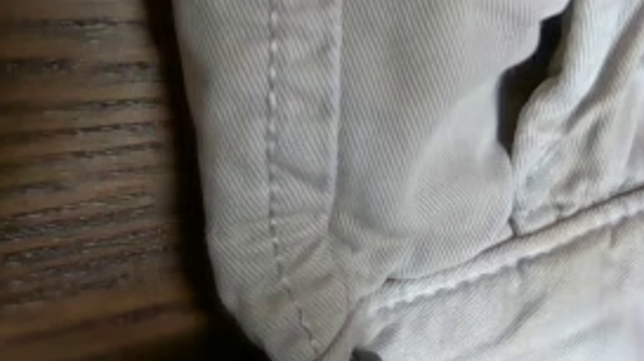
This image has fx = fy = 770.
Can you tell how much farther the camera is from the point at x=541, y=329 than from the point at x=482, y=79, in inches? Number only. 0.9
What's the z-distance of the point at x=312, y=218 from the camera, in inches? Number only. 3.5
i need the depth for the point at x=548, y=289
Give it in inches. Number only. 4.6
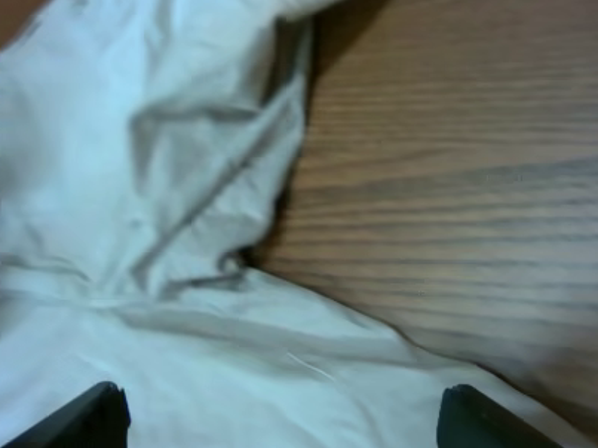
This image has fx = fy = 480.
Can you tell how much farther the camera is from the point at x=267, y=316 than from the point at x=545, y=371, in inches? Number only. 2.7
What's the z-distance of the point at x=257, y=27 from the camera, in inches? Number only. 9.6
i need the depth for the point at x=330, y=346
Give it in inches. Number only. 10.1
